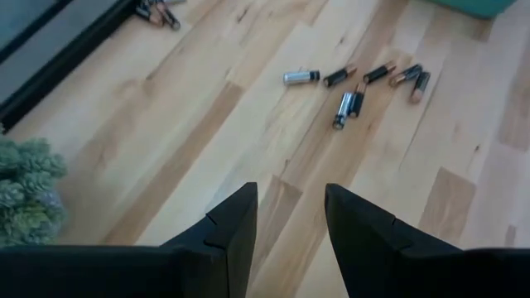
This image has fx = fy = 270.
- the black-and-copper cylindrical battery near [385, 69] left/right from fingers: Right 15.3 cm
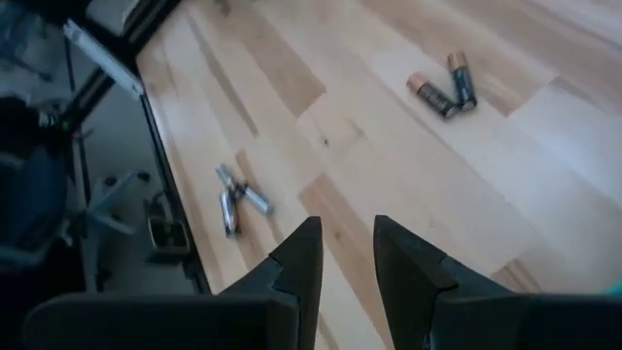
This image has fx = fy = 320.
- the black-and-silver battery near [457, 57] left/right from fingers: Right 10.7 cm
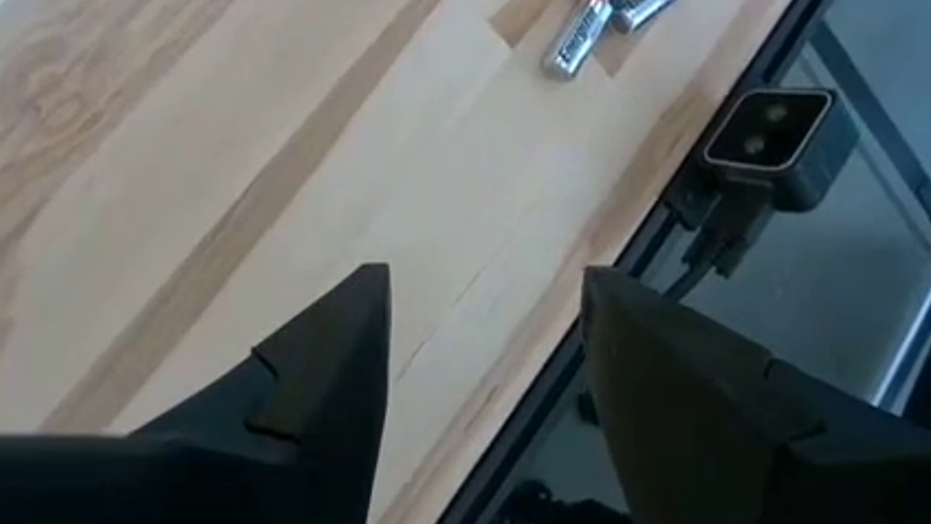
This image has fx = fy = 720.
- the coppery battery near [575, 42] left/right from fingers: Right 5.1 cm
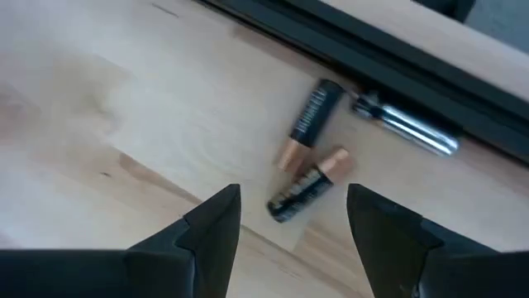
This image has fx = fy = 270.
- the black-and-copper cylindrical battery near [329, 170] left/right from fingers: Right 1.9 cm
